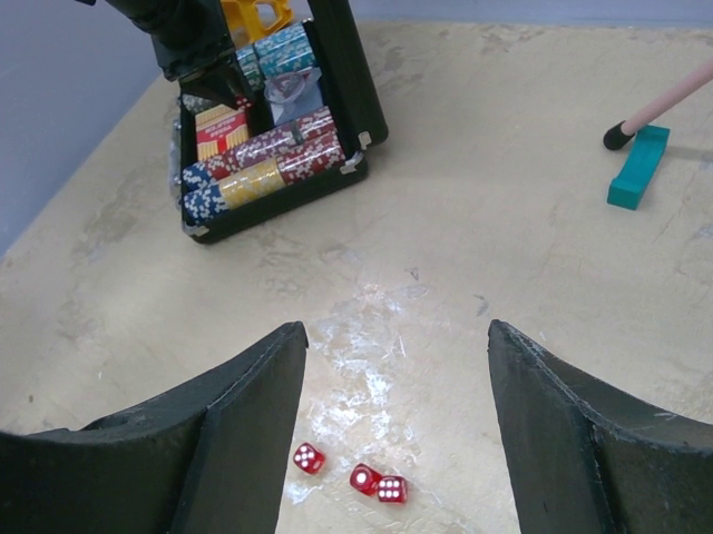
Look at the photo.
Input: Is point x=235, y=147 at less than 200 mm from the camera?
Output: Nope
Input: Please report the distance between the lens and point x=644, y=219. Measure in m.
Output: About 0.386 m
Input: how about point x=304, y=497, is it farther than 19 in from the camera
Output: Nope
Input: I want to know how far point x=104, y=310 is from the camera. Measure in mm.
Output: About 557 mm
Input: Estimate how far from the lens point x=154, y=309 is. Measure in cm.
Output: About 53.1 cm
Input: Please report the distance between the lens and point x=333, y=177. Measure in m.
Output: About 0.510 m
